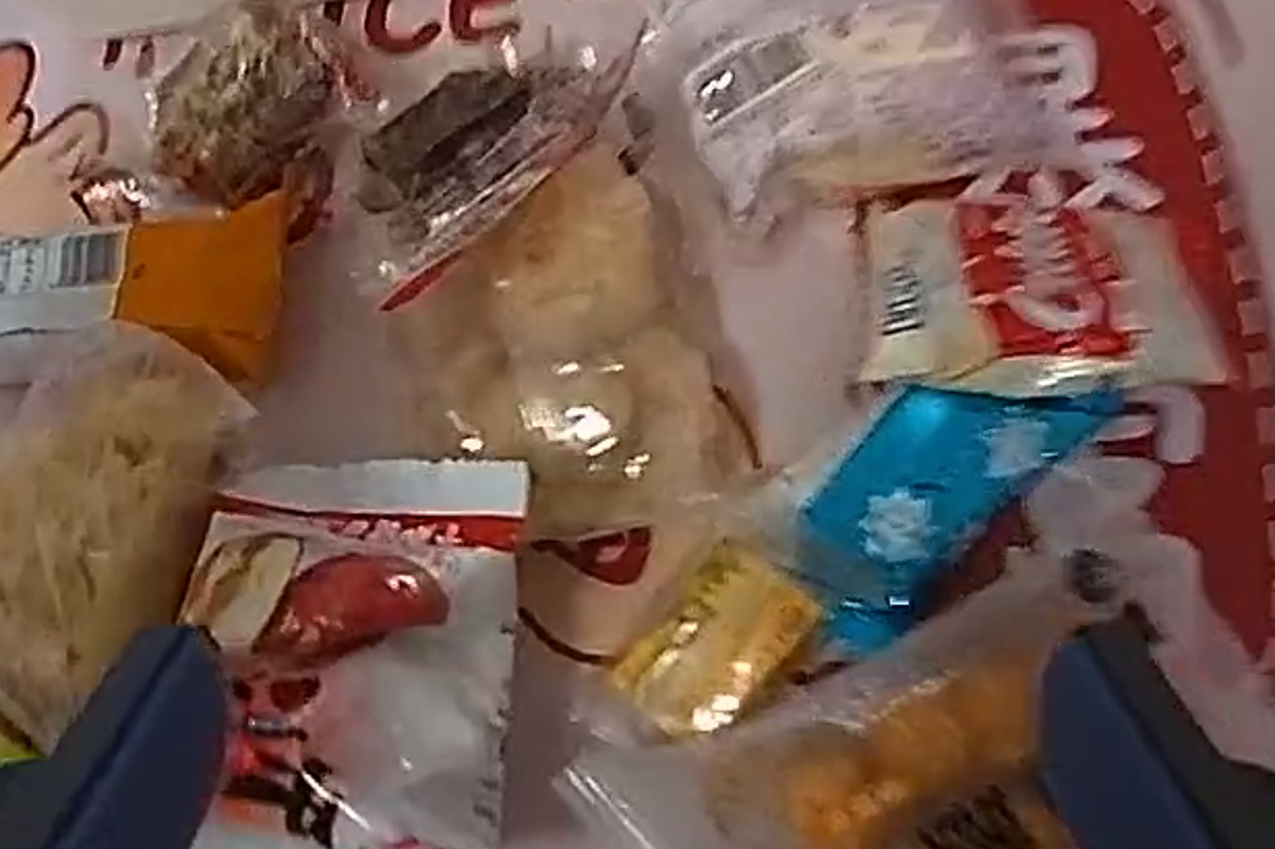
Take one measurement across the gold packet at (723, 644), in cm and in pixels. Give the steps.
True size ~ 4.4 cm
Edges: (642, 727), (792, 576)
Size in pixels = sqrt((792 - 642)**2 + (727 - 576)**2) = 213 px
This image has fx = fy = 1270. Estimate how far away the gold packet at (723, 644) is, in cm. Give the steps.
Distance from the camera = focal length * true size / size in pixels = 1270 * 4.4 / 213 = 26.2 cm
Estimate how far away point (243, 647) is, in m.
0.224
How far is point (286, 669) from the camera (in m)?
0.222
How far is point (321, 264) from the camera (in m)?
0.323
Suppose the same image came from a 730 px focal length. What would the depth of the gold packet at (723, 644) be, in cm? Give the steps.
Distance from the camera = focal length * true size / size in pixels = 730 * 4.4 / 213 = 15.1 cm
